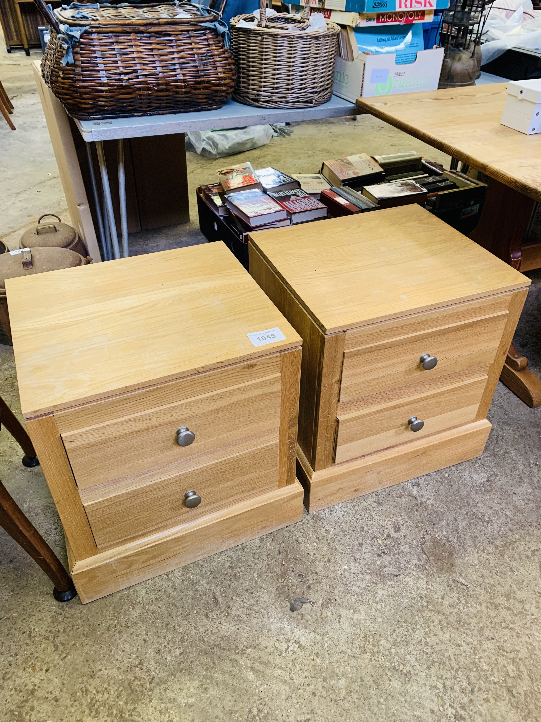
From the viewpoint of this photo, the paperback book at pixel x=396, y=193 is 229 cm away.
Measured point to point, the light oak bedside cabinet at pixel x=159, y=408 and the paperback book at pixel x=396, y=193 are 120 cm apart.
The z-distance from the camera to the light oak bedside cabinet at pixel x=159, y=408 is 145 cm.
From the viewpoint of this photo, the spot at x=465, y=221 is 244 cm away.
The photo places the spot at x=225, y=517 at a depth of 165 cm.
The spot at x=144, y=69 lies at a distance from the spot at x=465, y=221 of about 115 cm.
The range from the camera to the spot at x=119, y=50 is 182 cm.
